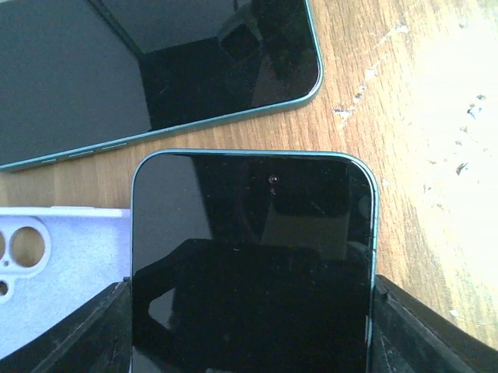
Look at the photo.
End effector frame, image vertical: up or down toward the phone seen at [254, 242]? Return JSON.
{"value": "up"}
